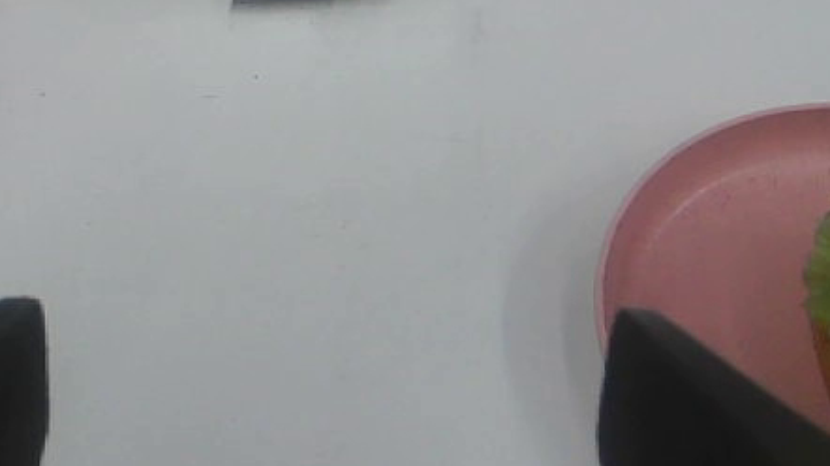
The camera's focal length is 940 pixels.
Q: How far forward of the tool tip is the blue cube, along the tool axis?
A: Not found.
